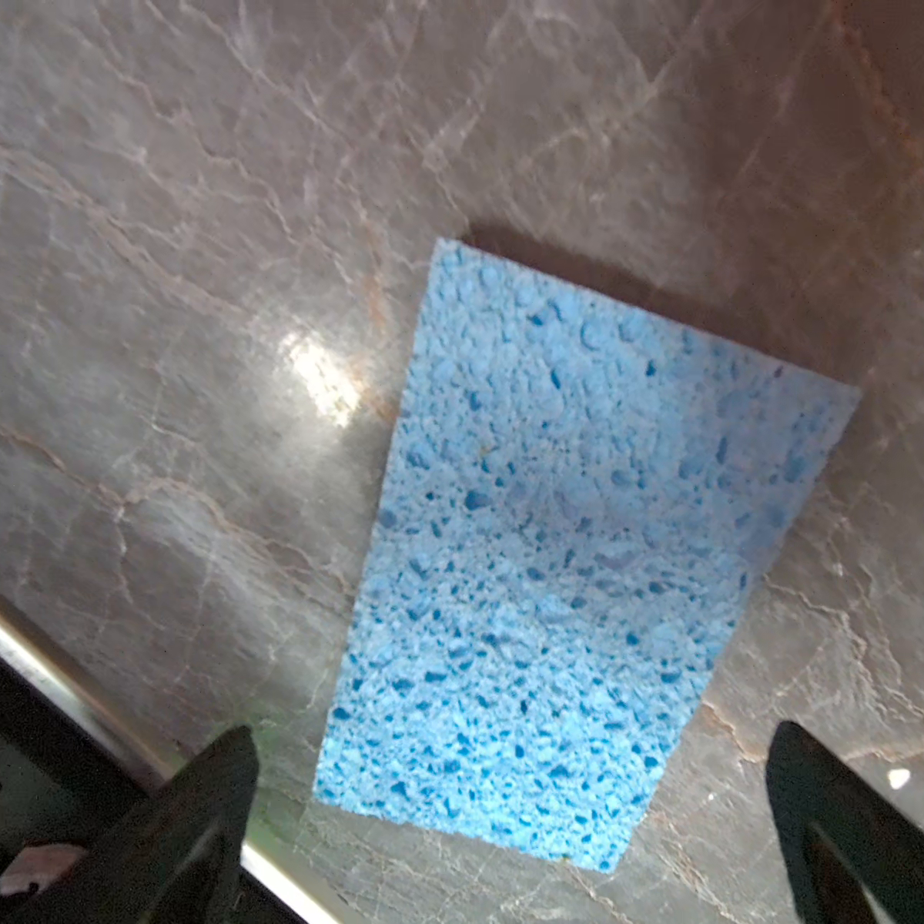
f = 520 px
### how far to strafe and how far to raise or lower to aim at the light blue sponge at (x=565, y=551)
1 centimetre right, 3 centimetres up

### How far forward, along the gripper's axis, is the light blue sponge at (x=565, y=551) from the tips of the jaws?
2 centimetres

